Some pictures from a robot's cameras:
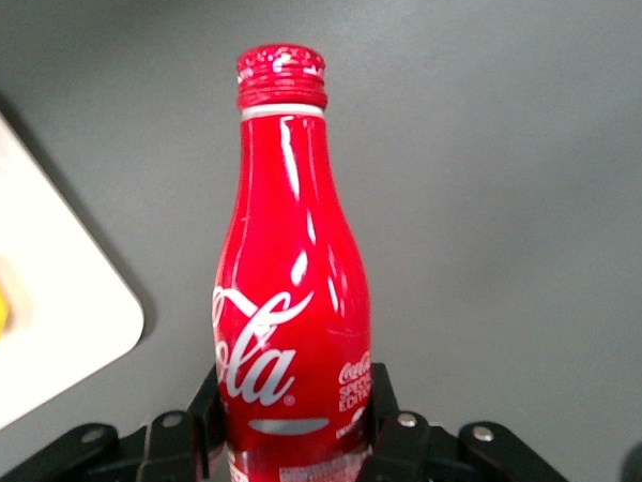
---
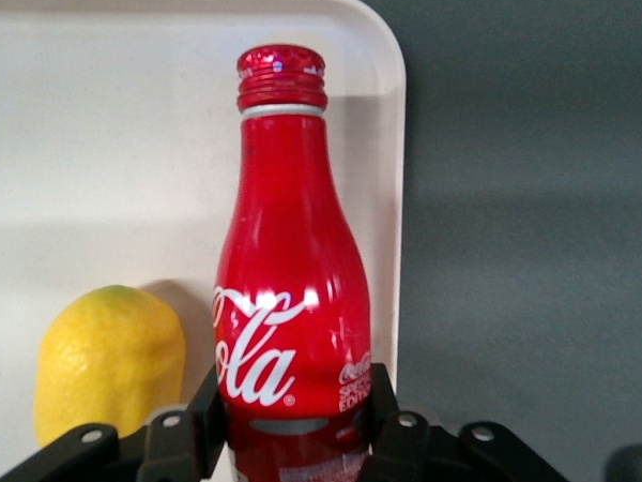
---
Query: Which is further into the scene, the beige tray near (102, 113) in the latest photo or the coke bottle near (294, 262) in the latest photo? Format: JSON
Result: {"estimate": "beige tray"}
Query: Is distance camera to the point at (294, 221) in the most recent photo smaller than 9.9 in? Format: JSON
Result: {"estimate": true}
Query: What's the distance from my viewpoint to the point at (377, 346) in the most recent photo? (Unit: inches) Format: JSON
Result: {"estimate_in": 7.7}
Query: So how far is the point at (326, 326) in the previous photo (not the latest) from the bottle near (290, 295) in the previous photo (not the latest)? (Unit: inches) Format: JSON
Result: {"estimate_in": 0.5}
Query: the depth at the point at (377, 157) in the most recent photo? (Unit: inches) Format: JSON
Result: {"estimate_in": 7.3}
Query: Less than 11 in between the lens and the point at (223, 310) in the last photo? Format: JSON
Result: {"estimate": true}
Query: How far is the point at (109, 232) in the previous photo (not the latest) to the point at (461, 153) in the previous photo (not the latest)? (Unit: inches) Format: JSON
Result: {"estimate_in": 13.1}
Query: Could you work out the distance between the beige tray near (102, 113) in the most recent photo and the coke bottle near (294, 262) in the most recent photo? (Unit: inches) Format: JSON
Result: {"estimate_in": 5.1}
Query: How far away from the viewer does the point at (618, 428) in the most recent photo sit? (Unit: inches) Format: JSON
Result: {"estimate_in": 8.1}
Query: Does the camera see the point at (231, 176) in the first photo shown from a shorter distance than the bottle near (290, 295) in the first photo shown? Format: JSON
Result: {"estimate": false}
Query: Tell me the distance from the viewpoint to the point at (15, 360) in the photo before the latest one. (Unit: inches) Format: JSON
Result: {"estimate_in": 15.5}
